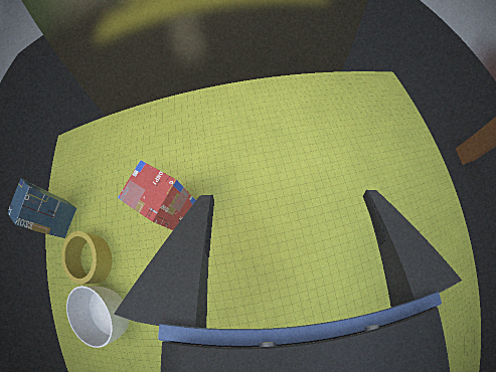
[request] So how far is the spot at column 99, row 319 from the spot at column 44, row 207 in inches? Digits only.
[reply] 9.0
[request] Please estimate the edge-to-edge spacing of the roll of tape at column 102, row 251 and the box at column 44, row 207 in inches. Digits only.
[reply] 2.0
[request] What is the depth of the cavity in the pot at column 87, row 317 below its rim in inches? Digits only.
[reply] 2.3
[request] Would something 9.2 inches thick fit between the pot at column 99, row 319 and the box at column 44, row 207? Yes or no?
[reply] no
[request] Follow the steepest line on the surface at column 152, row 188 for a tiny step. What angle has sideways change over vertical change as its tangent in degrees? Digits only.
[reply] 90
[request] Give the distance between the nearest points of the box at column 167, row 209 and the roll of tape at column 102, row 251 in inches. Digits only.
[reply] 4.6
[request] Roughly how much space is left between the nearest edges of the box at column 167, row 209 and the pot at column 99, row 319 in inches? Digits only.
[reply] 6.3
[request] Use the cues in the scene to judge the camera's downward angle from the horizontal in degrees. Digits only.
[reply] 71
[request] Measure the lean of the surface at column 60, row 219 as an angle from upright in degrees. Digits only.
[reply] 0
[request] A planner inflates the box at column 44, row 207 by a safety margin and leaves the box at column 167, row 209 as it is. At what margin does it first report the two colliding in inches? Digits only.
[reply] 8.2
